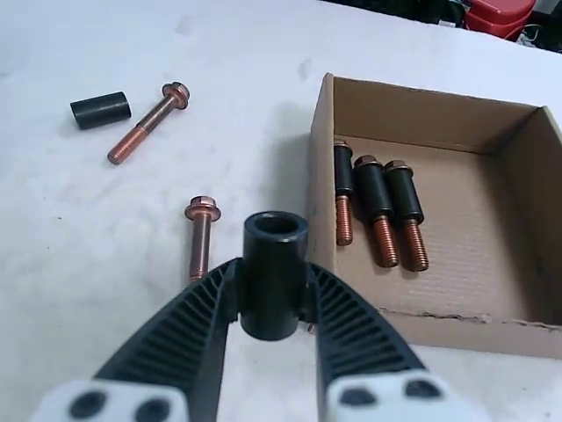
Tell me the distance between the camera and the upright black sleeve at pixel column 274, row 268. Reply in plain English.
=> I'd say 11.9 cm.
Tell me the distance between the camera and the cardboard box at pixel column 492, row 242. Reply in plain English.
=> I'd say 28.7 cm.
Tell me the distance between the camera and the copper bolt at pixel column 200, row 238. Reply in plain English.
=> I'd say 24.2 cm.
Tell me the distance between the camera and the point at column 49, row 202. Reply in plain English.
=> I'd say 24.9 cm.
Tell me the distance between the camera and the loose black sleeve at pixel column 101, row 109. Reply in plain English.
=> I'd say 28.5 cm.
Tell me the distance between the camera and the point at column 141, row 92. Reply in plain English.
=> I'd say 32.2 cm.
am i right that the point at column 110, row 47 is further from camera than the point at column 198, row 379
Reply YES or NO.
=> YES.
